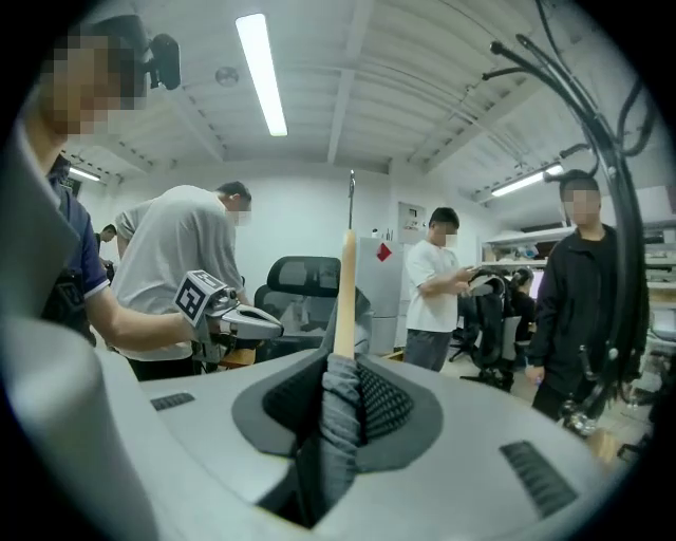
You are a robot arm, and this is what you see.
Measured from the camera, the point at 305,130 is 158.3 centimeters away.
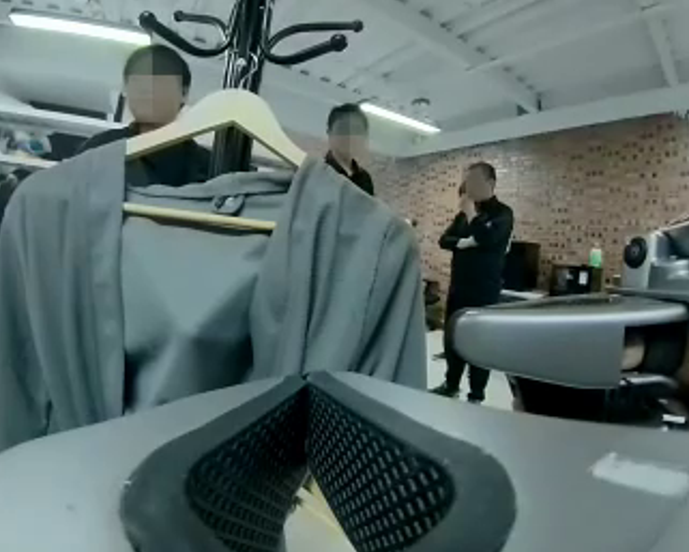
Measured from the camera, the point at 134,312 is 26.8 centimeters away.
